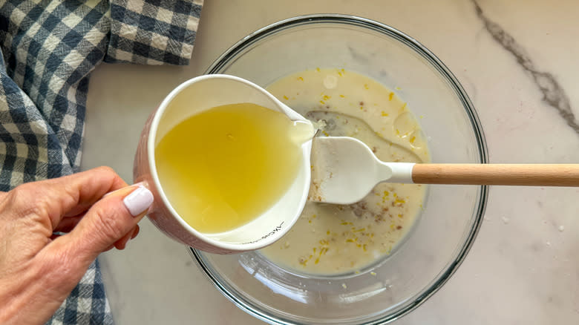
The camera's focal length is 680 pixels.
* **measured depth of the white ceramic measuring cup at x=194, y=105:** 443 mm.
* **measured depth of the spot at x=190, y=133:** 450 mm.
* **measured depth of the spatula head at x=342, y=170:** 500 mm.
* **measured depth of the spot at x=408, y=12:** 544 mm.
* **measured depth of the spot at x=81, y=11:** 523 mm.
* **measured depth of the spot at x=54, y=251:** 391 mm.
